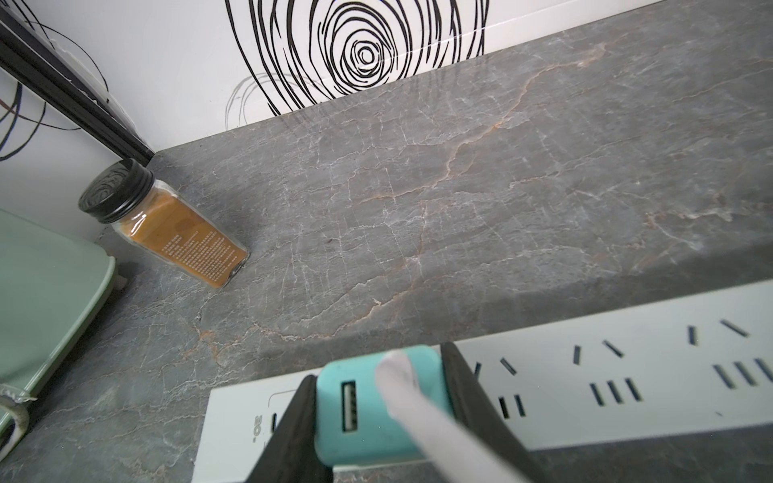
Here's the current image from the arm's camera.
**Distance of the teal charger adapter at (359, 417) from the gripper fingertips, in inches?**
Roughly 1.0 inches.

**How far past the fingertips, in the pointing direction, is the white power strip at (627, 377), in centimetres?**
Roughly 1.3 centimetres.

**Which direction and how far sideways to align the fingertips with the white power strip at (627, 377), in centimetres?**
9.9 centimetres right.

